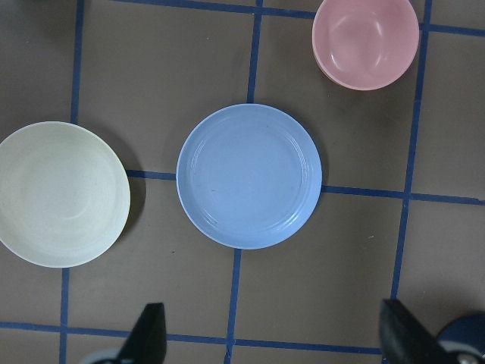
Q1. To slide the pink plate at 366,39 to the nearest side edge of the photo, which way should it move, left or right?
A1. Right.

Q2. On a centred gripper, which side is a bumper pad against the pink plate at 366,39 least needed, right or left?
A2. Left.

